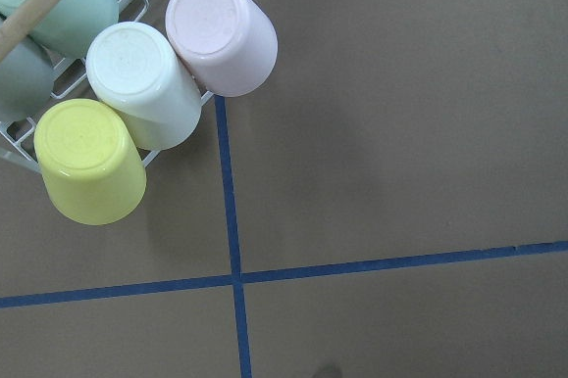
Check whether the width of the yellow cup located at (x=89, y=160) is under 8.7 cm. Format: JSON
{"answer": true}
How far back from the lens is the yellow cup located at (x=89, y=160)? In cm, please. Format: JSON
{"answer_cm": 28.8}
